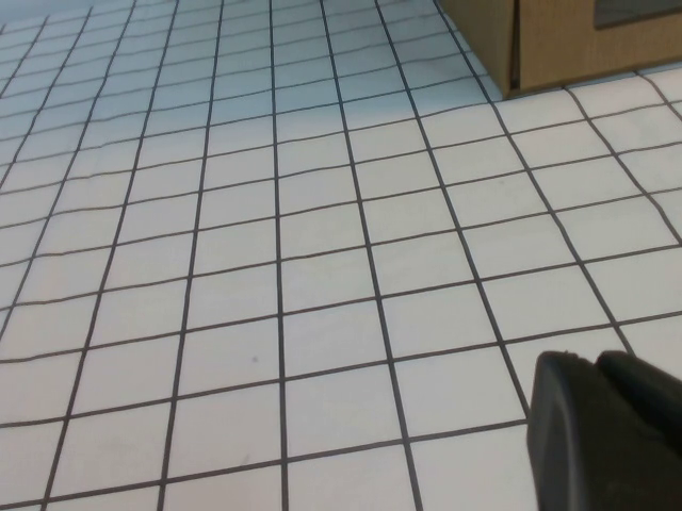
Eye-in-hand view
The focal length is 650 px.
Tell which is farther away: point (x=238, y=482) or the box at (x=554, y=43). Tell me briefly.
Farther: the box at (x=554, y=43)
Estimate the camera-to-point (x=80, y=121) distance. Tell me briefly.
Looks like 47.6 cm.
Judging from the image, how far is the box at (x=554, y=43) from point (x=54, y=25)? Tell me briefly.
Just about 49.9 cm.
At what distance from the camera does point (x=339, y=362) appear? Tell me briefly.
27.2 cm or so.
